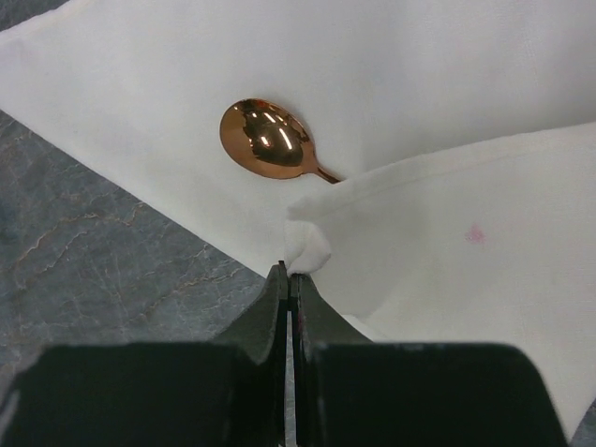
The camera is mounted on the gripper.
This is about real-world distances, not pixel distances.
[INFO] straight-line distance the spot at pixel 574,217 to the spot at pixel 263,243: 158 mm
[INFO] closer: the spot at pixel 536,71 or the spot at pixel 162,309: the spot at pixel 536,71
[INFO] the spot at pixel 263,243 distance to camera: 225 mm
